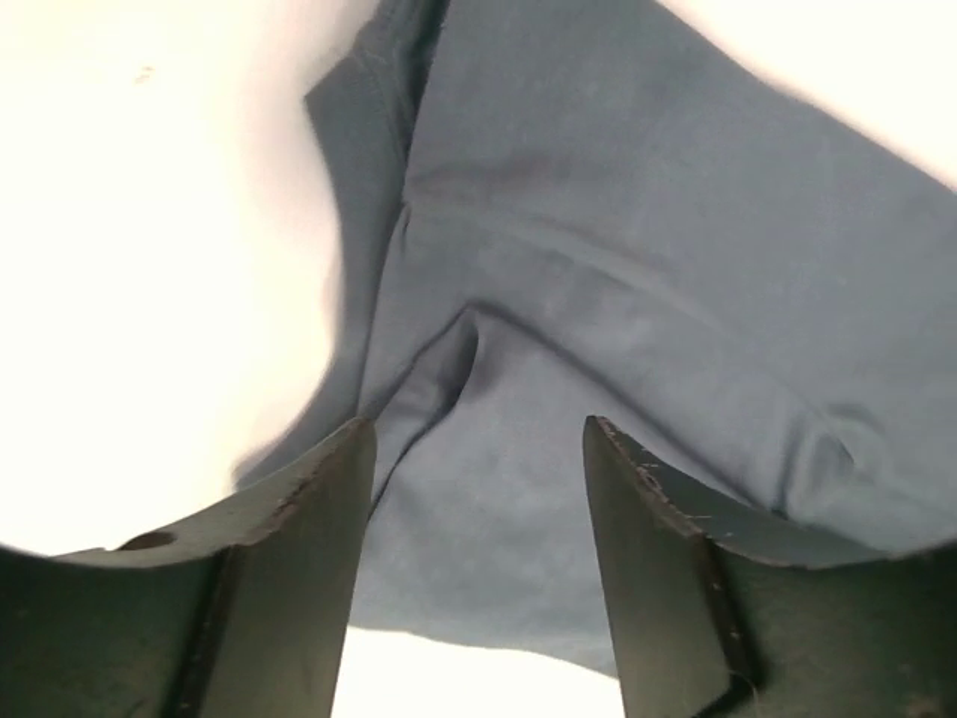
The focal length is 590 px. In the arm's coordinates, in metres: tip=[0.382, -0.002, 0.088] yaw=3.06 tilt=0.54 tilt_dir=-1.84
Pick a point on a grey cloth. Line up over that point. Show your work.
Grey cloth: at (639, 238)
Spot straight below the gripper: (461, 352)
Gap right in the picture ≈ 0.067 m
Gap up in the picture ≈ 0.038 m
Picture right, in the arm's axes = (cos(yaw), sin(yaw)) = (cos(3.06), sin(3.06)) = (-0.997, 0.082)
Picture up, in the arm's axes = (-sin(yaw), cos(yaw)) = (-0.082, -0.997)
Move = gap right × picture right + gap up × picture up = 0.067 × (-0.997, 0.082) + 0.038 × (-0.082, -0.997) = (-0.070, -0.032) m
Goal = tip + move = (0.382, -0.002) + (-0.070, -0.032) = (0.312, -0.034) m
Length of the move = √((-0.070)² + (-0.032)²) = 0.077 m
Lined up before the move (within 0.02 m)? 0.077 ≥ 0.02, so no
